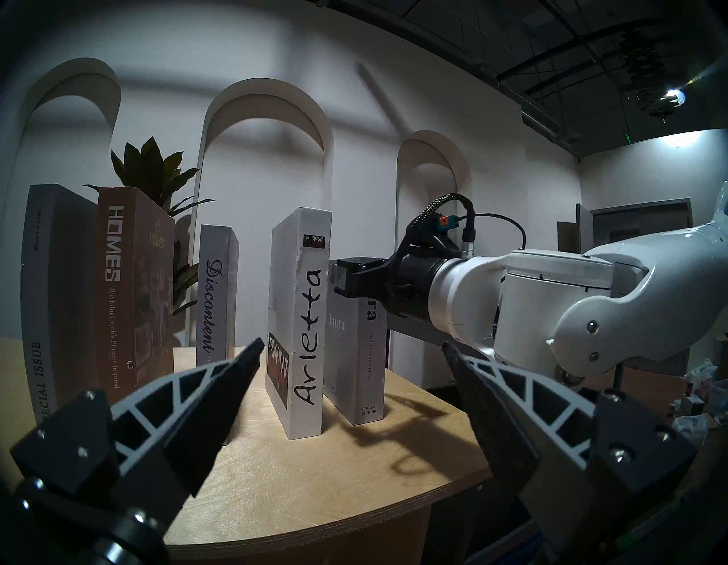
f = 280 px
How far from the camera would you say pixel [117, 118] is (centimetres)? 120.6 centimetres
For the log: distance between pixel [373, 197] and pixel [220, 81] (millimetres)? 1185 millimetres
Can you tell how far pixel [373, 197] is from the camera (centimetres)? 189.1 centimetres
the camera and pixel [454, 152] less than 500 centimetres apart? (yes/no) yes
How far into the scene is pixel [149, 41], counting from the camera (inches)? 48.6 inches
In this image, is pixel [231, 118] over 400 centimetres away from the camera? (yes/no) no
